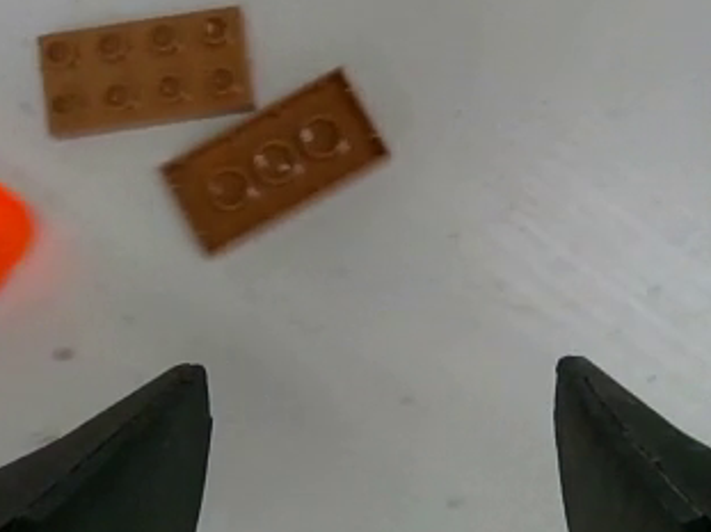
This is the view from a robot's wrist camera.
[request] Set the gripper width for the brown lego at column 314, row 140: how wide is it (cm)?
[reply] 3.1 cm
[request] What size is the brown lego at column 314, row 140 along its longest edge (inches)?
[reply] 2.5 in
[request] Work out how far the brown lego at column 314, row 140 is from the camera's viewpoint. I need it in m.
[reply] 0.278 m
